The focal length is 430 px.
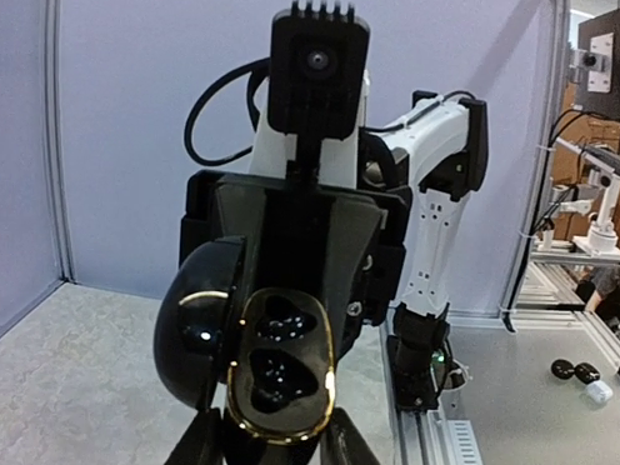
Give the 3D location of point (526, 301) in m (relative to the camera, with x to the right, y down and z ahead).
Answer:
(0.541, 0.176, 0.963)

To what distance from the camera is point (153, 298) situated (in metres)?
0.86

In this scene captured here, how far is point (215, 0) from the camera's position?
27.64 inches

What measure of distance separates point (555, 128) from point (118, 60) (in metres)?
0.88

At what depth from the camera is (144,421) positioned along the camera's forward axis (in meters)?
0.54

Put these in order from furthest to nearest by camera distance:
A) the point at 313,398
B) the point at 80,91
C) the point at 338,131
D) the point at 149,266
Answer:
1. the point at 149,266
2. the point at 80,91
3. the point at 338,131
4. the point at 313,398

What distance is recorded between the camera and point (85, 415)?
1.715 feet

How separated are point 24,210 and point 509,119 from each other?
39.35 inches

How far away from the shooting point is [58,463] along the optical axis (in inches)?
17.02

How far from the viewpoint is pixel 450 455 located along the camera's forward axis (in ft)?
1.73

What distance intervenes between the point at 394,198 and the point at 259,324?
11.3 cm

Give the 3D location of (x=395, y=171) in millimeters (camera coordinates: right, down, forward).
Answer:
(64, -45, 312)

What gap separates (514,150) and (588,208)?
2.353 ft

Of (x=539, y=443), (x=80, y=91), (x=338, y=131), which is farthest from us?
(x=80, y=91)

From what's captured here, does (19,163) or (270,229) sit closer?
(270,229)

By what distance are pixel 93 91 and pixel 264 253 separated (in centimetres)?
79.1

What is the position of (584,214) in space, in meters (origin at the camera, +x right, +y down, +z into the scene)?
(0.953, -0.049, 1.272)

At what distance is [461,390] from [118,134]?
82.1 cm

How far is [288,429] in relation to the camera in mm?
79

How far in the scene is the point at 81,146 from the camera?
0.82 metres

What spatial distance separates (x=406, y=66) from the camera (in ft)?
2.39

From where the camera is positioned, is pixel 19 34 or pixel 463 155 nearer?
pixel 463 155

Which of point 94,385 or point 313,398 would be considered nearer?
point 313,398
